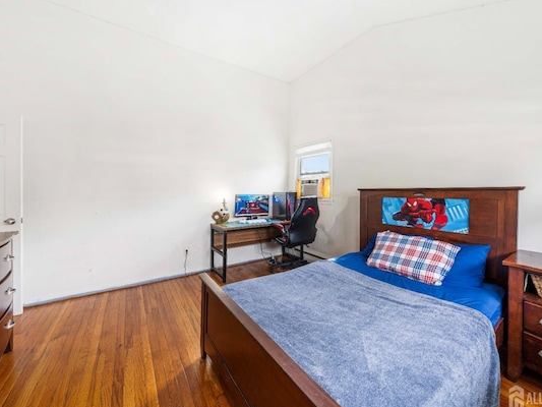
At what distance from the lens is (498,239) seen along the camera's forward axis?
1.74 metres

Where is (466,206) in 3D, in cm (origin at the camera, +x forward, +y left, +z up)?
(190, -169, -2)

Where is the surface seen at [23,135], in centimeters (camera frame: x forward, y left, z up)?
(260, 244, 69)

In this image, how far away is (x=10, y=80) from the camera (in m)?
2.53

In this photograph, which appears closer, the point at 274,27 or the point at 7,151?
the point at 7,151

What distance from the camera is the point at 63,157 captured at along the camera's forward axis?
2.76 metres

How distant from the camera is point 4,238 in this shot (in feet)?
5.94

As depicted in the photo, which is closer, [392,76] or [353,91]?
[392,76]

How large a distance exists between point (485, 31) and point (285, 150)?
2.95 metres

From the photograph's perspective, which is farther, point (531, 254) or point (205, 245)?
point (205, 245)

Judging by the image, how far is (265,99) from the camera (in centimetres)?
406

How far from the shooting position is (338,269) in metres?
2.03

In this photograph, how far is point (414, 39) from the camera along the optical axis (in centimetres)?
237

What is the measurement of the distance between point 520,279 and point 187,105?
386cm

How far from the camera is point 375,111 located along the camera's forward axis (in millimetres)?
2778

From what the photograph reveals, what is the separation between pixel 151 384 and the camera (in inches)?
63.2

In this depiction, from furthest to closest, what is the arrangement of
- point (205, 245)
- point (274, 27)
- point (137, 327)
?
point (205, 245) > point (274, 27) > point (137, 327)

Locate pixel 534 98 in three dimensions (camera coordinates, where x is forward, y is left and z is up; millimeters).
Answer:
(1635, -2033, 813)

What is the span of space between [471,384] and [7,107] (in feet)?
13.5

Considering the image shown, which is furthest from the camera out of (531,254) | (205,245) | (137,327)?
(205,245)

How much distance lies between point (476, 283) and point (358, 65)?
9.11 feet

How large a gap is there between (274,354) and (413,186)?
2210 mm

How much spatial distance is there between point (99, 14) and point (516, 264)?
14.7ft
